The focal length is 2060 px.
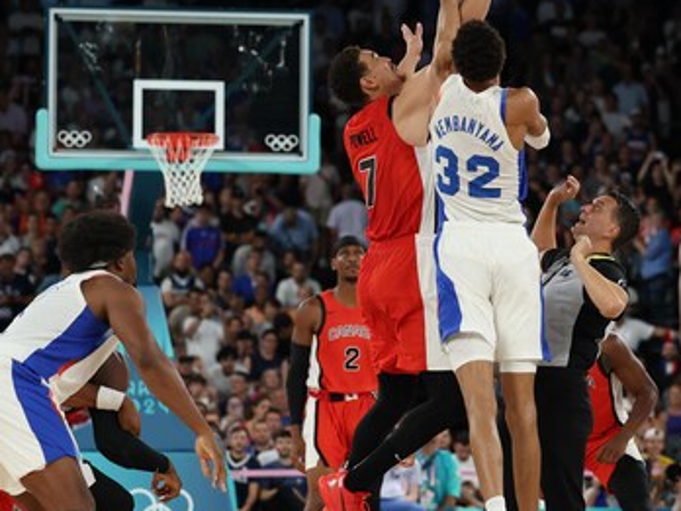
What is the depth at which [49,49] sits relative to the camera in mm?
14908

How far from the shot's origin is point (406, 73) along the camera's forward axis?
9.61 meters

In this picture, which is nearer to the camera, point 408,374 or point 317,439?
point 408,374

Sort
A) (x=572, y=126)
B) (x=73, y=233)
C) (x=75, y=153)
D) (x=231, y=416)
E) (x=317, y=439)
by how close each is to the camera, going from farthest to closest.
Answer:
1. (x=572, y=126)
2. (x=231, y=416)
3. (x=75, y=153)
4. (x=317, y=439)
5. (x=73, y=233)

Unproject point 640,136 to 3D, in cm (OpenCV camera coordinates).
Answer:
(326, -130, 2224)

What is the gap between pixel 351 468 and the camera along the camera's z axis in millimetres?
9384

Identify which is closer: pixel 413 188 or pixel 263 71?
pixel 413 188

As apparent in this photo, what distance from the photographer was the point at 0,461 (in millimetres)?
8223

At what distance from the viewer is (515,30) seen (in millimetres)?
24670

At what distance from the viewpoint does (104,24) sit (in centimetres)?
1492

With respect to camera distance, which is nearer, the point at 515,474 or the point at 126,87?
the point at 515,474

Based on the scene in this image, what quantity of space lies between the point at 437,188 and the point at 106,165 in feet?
19.2

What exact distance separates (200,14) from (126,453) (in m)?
5.96

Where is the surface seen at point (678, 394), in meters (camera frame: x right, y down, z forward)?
(2.94, 1.21, 17.89)

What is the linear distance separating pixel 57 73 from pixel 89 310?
6.81 meters

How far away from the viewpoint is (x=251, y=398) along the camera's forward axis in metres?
17.9

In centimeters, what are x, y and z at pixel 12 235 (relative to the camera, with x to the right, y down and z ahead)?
(-319, -19, 2026)

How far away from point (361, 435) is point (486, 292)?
112 cm

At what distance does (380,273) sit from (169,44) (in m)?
5.85

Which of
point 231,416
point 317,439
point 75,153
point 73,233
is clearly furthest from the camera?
point 231,416

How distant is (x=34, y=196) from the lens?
2065 cm

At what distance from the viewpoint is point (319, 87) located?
2382cm

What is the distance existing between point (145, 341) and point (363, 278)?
5.60 feet
